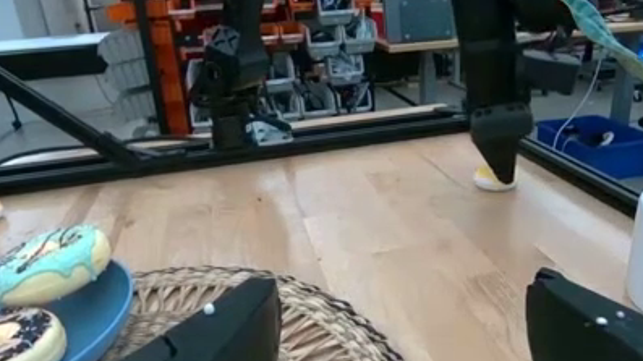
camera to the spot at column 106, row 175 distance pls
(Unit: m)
0.711

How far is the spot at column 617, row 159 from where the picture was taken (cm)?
255.1

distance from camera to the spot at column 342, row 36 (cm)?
230.1

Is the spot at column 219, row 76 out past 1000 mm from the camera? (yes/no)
No.

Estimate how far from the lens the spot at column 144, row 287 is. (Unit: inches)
17.4

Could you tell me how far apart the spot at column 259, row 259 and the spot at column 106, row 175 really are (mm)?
337

